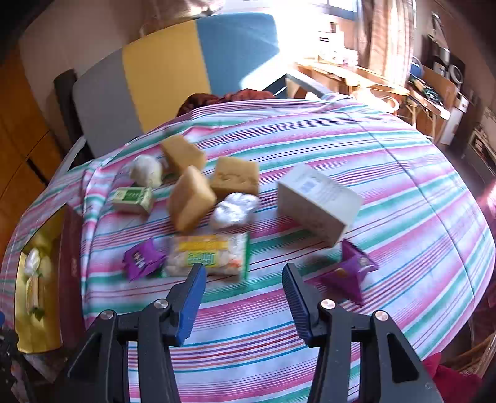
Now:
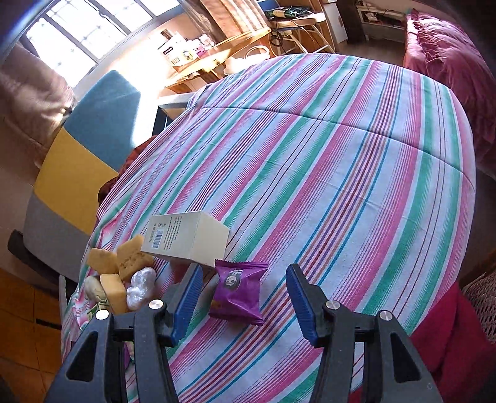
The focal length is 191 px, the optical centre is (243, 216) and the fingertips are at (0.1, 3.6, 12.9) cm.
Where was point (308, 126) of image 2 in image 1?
[419, 198]
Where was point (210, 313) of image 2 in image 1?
[322, 275]
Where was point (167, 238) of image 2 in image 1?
[322, 193]
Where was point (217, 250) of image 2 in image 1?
[344, 231]
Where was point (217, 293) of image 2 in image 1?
[350, 264]
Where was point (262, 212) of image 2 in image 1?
[377, 230]
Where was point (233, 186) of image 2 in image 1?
[362, 195]
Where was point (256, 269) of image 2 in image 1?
[373, 264]
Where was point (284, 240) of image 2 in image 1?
[386, 258]
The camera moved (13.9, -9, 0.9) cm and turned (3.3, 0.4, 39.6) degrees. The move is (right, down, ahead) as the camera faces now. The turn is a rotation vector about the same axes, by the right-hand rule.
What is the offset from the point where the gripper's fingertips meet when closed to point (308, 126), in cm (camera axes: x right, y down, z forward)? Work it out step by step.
In image 1: (419, 198)
Lens distortion: too large to triangulate
Depth ≈ 23.6 cm
Right of the camera ≈ 9.1 cm
Down from the camera ≈ -12.7 cm
From the fingertips = (right, down, depth) − fingertips = (9.1, -12.7, 23.6) − (0.1, 3.6, 12.9) = (9.0, -16.3, 10.7) cm
Between the fingers? no
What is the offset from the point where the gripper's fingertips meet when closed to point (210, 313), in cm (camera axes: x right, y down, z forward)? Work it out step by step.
In image 1: (322, 275)
Lens distortion: too large to triangulate
Depth ≈ 16.2 cm
Right of the camera ≈ -3.2 cm
Down from the camera ≈ 9.2 cm
From the fingertips = (right, down, depth) − fingertips = (-3.2, 9.2, 16.2) − (0.1, 3.6, 12.9) = (-3.3, 5.6, 3.3) cm
Between the fingers? no
